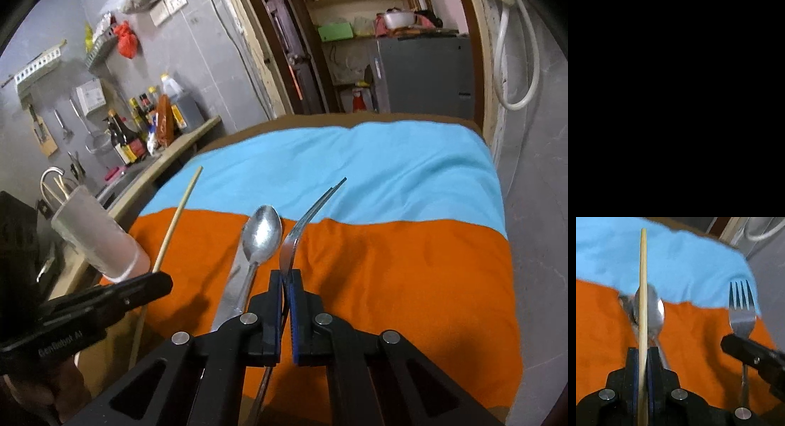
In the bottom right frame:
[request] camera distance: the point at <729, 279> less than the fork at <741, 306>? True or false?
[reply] false
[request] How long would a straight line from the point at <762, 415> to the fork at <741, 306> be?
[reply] 12.8 cm
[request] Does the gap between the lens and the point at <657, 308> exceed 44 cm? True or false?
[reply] false
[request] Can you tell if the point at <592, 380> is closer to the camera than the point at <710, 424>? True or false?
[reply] false
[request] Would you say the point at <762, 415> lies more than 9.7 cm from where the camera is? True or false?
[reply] true
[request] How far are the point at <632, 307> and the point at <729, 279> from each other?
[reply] 19.7 cm
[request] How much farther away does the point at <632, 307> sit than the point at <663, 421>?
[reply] 13.3 cm
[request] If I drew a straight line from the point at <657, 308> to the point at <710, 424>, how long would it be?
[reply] 15.7 cm
